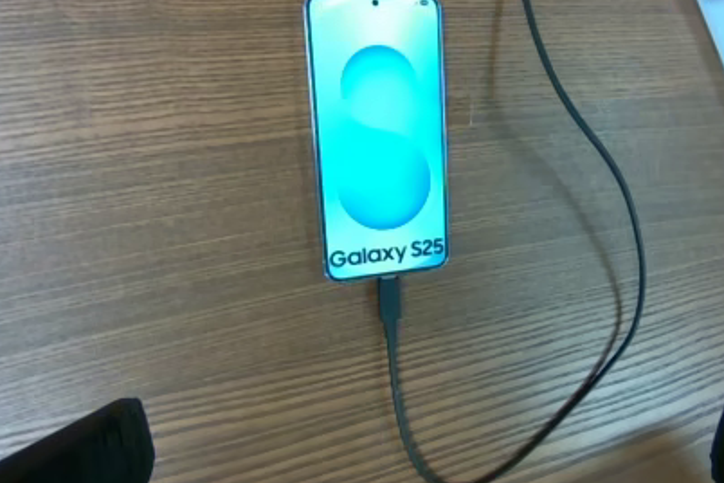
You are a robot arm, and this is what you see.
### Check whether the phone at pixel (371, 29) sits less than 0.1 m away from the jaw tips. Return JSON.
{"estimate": false}

